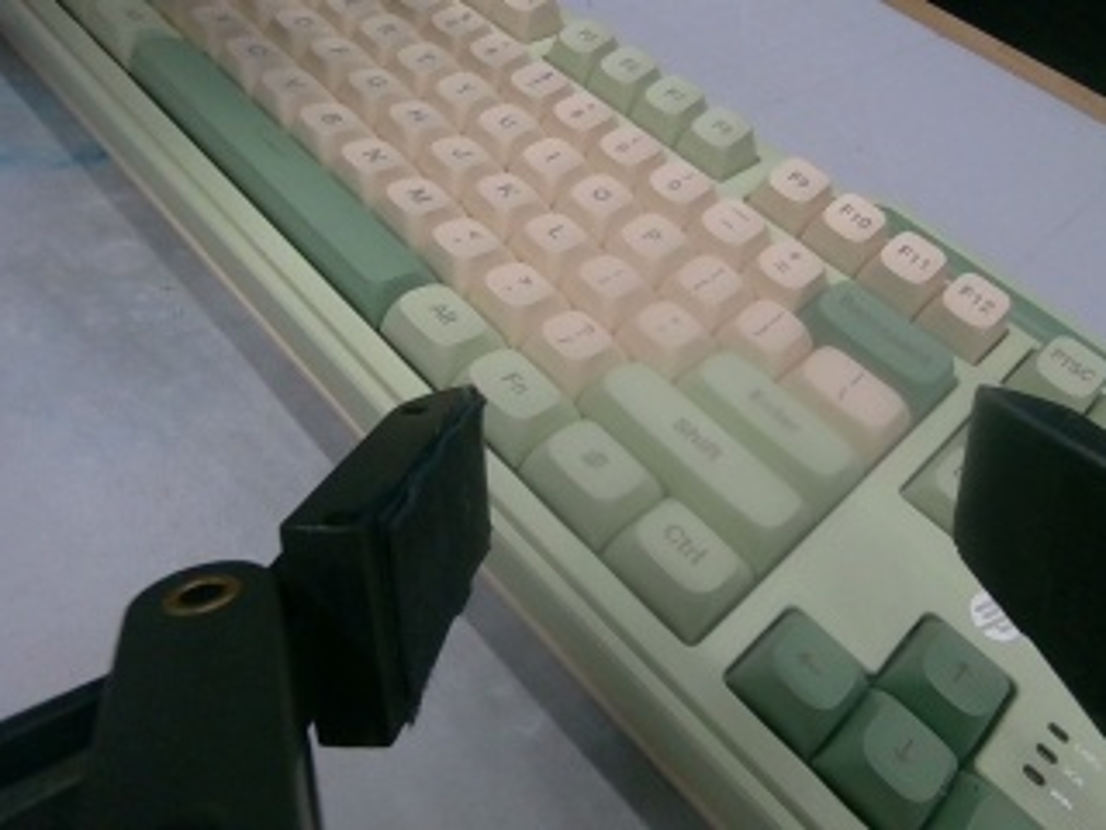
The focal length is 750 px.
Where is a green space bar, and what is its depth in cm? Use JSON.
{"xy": [371, 268], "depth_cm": 16.3}
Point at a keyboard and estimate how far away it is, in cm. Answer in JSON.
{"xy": [489, 212], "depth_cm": 18.3}
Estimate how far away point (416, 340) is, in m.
0.155
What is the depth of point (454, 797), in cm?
12.7
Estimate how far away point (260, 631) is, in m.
0.061
